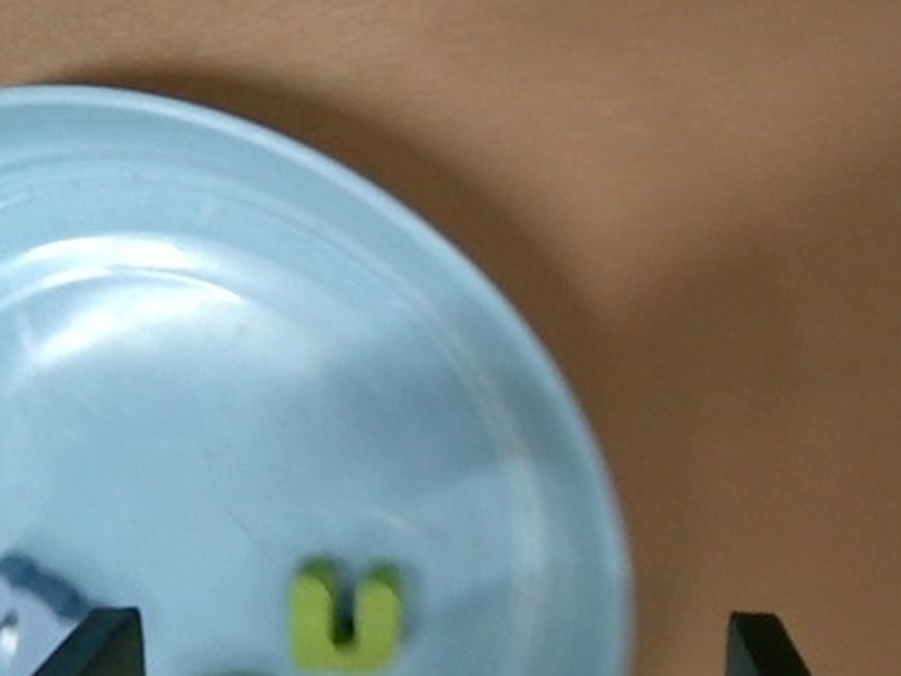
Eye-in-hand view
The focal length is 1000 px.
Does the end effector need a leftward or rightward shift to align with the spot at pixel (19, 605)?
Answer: Left
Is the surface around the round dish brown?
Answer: Yes, the surface around it is brown.
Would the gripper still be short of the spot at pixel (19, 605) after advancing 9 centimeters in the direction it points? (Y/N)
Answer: N
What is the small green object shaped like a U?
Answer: A green letter U
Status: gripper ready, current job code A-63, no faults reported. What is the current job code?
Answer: A-63
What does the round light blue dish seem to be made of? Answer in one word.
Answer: Plastic
